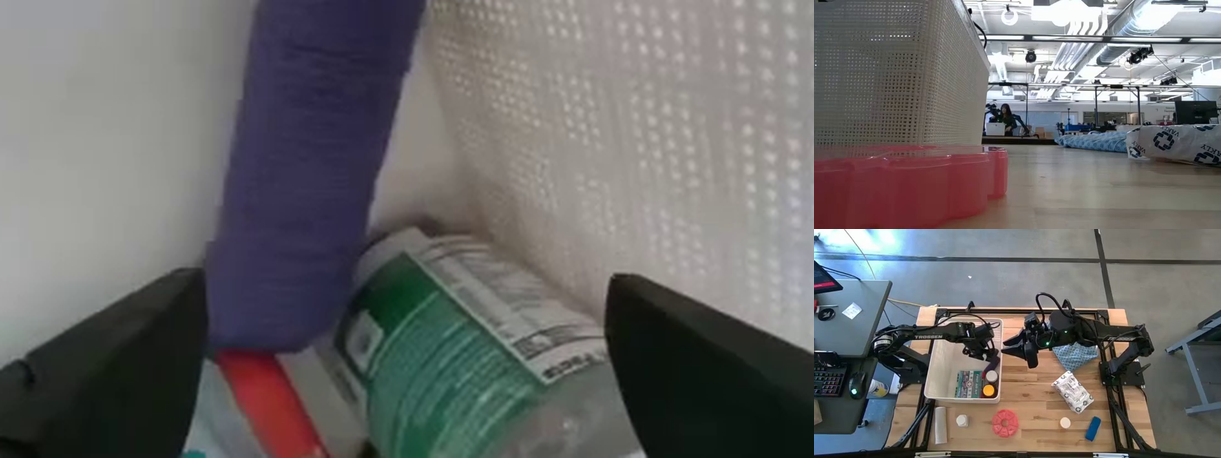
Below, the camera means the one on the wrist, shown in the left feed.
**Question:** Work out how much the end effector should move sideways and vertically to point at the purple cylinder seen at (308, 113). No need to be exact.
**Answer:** left 20 mm; up 16 mm

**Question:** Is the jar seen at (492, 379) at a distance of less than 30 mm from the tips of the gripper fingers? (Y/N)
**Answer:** N

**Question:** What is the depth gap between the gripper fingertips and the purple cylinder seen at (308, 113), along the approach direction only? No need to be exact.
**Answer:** approx. 57 mm

